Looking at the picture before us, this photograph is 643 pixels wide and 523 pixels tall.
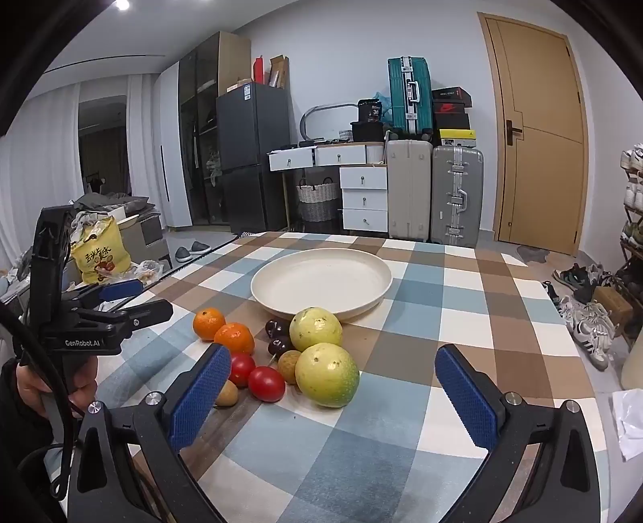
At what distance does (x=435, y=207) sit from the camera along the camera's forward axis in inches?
60.33

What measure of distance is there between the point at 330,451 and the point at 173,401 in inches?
5.07

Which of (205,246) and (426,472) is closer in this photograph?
(426,472)

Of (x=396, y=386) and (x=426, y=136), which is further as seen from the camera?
(x=426, y=136)

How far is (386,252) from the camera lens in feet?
1.540

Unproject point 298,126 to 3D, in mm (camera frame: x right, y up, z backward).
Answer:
(-356, 1524, -2127)

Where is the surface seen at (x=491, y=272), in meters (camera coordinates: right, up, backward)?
(0.274, 0.009, -0.367)

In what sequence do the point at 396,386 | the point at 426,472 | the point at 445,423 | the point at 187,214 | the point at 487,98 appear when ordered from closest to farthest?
the point at 426,472 → the point at 445,423 → the point at 396,386 → the point at 487,98 → the point at 187,214

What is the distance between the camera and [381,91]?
166.7 centimetres

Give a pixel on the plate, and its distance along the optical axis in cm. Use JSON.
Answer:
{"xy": [322, 282], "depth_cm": 37.2}

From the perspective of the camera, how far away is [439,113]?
4.374 ft

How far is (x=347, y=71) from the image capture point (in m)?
1.675

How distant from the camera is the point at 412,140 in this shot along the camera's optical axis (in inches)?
56.91

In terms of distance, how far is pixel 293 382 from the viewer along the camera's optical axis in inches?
7.82

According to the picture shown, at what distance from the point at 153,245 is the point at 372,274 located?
1.889 meters

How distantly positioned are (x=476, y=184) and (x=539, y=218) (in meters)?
0.983

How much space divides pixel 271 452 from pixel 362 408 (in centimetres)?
8.1

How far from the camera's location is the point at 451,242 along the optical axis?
156.5 centimetres

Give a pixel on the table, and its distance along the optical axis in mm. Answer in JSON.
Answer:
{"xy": [462, 322], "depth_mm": 263}
